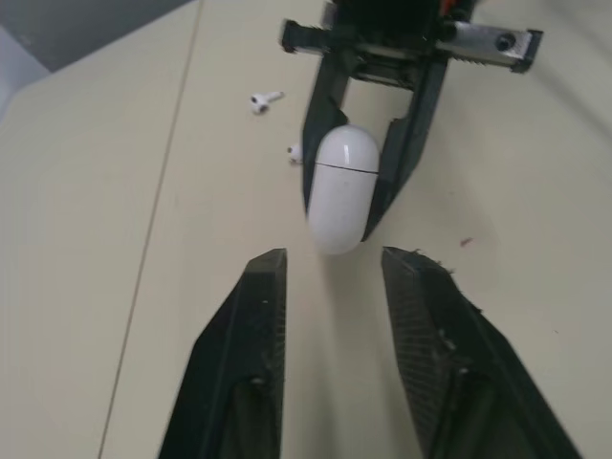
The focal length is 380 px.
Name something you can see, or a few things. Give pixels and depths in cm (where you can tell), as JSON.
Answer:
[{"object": "bench", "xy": [114, 239]}, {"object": "earbud case", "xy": [340, 186], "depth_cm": 12.7}]

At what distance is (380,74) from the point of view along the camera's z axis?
16.4 cm

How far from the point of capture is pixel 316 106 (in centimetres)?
15.5

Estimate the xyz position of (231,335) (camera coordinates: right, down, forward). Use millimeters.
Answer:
(-13, 18, 66)

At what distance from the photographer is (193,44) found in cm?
46.7

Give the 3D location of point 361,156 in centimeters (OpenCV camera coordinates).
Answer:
(1.8, -2.5, 12.7)

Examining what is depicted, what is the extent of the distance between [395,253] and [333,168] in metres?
0.05

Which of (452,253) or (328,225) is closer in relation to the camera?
(328,225)

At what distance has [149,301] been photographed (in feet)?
0.85

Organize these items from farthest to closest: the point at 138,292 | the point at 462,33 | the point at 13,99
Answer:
the point at 13,99 > the point at 138,292 > the point at 462,33

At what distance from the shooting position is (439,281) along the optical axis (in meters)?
0.08

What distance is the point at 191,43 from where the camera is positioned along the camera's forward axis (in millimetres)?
470

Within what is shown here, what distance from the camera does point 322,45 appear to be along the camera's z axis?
0.15 metres

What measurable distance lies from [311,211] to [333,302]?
0.08 meters

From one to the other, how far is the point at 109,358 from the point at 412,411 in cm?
23.2

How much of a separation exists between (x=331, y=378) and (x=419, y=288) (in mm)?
124

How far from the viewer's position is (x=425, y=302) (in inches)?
2.76

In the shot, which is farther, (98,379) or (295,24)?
(98,379)
